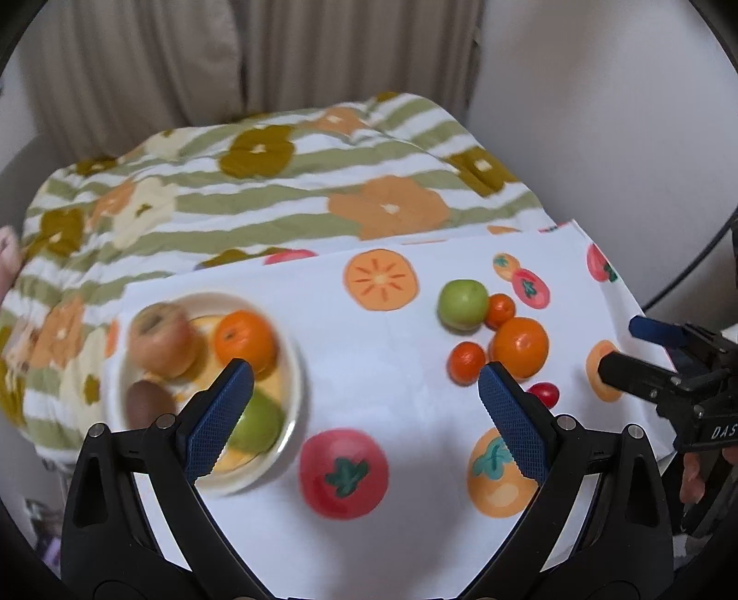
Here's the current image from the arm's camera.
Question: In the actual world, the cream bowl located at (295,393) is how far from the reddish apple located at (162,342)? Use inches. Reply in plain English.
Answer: The real-world distance between the cream bowl located at (295,393) and the reddish apple located at (162,342) is approximately 4.8 inches.

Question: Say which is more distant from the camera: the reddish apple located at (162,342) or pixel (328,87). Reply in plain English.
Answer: Of the reddish apple located at (162,342) and pixel (328,87), the more distant from the viewpoint is pixel (328,87).

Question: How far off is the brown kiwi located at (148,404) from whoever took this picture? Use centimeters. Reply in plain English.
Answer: The estimated depth of the brown kiwi located at (148,404) from the camera is 17.9 centimeters.

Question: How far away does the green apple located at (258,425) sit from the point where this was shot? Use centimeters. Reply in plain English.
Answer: The green apple located at (258,425) is at a depth of 17.8 centimeters.

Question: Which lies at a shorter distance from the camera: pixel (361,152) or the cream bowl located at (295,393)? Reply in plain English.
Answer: From the camera's viewpoint, the closer of pixel (361,152) and the cream bowl located at (295,393) is the cream bowl located at (295,393).

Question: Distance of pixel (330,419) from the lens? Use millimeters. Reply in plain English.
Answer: Seen from the camera, pixel (330,419) lies at a depth of 229 millimeters.

